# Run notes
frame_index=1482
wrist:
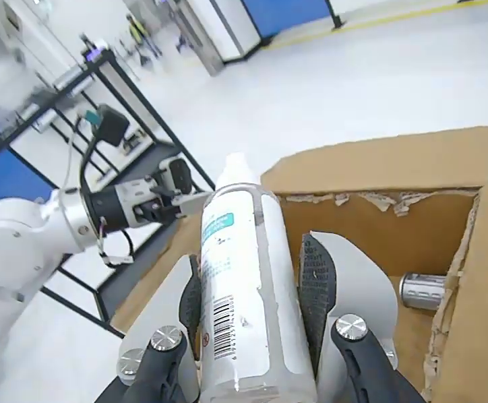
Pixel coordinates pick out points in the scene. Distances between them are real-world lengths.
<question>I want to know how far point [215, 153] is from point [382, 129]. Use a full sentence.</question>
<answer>The Euclidean distance from point [215, 153] to point [382, 129] measures 5.1 ft.</answer>
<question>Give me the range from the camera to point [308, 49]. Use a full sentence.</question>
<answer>Looking through the camera, point [308, 49] is about 11.8 ft away.</answer>
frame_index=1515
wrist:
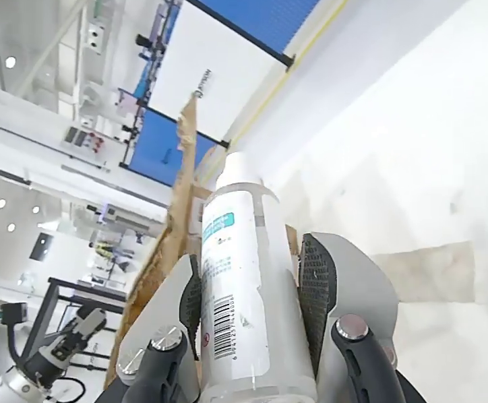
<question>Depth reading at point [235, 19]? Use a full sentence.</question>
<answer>Relative to the camera, point [235, 19] sits at a depth of 9.8 ft.</answer>
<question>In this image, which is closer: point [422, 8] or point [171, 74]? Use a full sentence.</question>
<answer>Comparing point [422, 8] with point [171, 74], the nearer to the camera is point [422, 8].</answer>
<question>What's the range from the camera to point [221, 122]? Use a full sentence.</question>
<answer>In camera coordinates, point [221, 122] has a depth of 13.2 ft.</answer>
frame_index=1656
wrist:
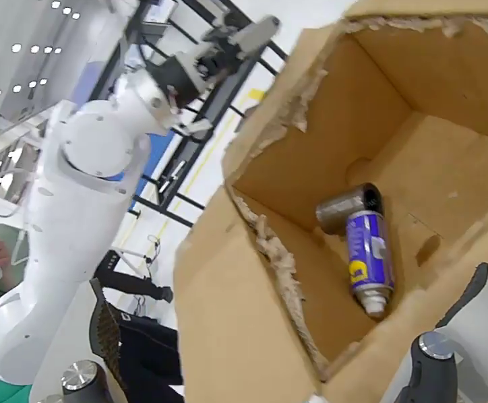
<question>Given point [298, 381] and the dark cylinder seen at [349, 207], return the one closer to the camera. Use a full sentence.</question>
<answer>When point [298, 381] and the dark cylinder seen at [349, 207] are compared by distance to the camera, the closer is point [298, 381].</answer>
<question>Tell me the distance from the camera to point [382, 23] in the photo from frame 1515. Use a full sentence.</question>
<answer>In camera coordinates, point [382, 23] in the photo from frame 1515 has a depth of 6.4 ft.</answer>
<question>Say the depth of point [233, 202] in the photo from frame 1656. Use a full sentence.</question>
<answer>Point [233, 202] in the photo from frame 1656 is at a depth of 1.3 ft.</answer>
